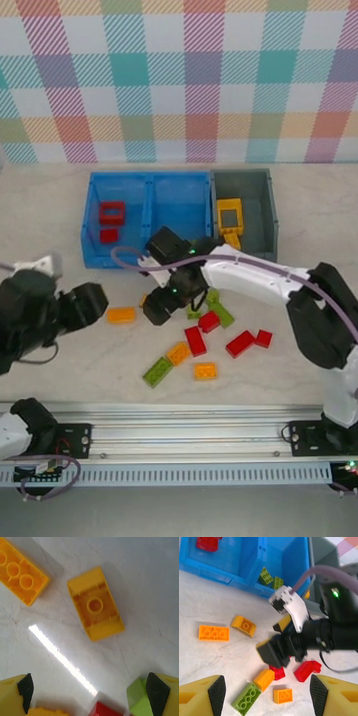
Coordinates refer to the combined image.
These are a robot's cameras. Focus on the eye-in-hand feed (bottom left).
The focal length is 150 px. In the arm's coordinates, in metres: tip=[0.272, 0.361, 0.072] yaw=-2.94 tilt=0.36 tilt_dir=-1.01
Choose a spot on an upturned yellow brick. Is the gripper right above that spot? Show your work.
Upturned yellow brick: pixel (95, 603)
Going straight down, the gripper lands at: (96, 653)
Gap right in the image ≈ 0.002 m
Gap up in the image ≈ 0.050 m
Image right, in the arm's axes = (cos(yaw), sin(yaw)) = (cos(-2.94), sin(-2.94)) = (-0.980, -0.200)
Image up, in the arm's axes = (-sin(yaw), cos(yaw)) = (0.200, -0.980)
Move = gap right · image right + gap up · image up = 0.002 · (-0.980, -0.200) + 0.050 · (0.200, -0.980) = (0.008, -0.049) m
Goal = tip + move = (0.272, 0.361) + (0.008, -0.049) = (0.280, 0.312) m
Distance to move = √(0.008² + (-0.049)²) = 0.050 m
Lined up (within 0.02 m)? 0.050 ≥ 0.02, so no
